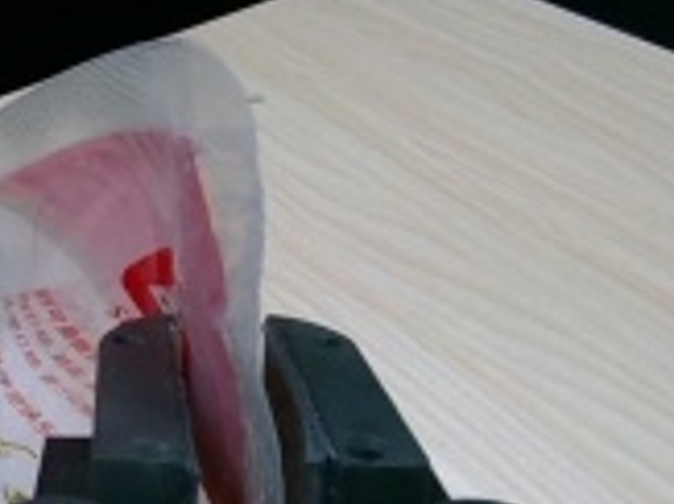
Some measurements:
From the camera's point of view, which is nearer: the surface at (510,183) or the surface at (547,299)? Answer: The surface at (547,299) is closer.
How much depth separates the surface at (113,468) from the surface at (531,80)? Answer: 489 mm behind.
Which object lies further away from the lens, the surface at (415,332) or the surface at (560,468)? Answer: The surface at (415,332) is the more distant one.
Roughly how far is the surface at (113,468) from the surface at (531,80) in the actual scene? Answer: It's about 518 mm.
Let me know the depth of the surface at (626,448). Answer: Depth: 351 mm.
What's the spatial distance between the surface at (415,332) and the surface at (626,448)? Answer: ~92 mm
